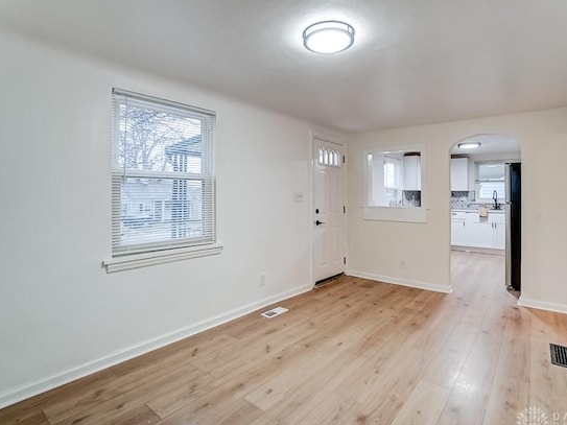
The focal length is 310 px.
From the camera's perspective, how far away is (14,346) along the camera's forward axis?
205cm

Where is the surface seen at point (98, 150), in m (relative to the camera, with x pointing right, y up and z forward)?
(-1.35, 0.45, 2.38)

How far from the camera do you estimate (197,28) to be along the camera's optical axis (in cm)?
192

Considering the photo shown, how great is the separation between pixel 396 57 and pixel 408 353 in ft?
7.46

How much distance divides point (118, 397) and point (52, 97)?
2.00 m

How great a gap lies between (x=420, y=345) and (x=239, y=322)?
67.4 inches

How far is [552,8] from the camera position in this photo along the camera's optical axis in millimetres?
1610

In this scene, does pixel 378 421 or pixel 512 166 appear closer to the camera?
pixel 378 421

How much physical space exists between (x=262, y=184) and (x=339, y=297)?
1737mm

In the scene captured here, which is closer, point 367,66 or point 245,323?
point 367,66

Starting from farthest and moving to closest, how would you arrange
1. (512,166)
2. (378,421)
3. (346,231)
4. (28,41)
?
(346,231), (512,166), (28,41), (378,421)

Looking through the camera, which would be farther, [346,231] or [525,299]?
[346,231]

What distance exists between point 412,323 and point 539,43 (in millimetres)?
2510

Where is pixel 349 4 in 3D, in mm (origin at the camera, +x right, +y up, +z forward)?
(345, 1082, 1625)

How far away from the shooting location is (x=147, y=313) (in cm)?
266

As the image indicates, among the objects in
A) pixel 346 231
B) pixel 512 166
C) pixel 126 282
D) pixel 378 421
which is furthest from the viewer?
pixel 346 231

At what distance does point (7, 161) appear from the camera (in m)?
2.02

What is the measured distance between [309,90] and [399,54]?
3.16ft

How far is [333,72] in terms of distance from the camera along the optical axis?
2510 mm

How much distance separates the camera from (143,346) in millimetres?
2618

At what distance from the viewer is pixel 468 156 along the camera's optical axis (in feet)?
24.2

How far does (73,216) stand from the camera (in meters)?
2.27

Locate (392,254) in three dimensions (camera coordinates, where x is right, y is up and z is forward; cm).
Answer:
(163, -62, 462)
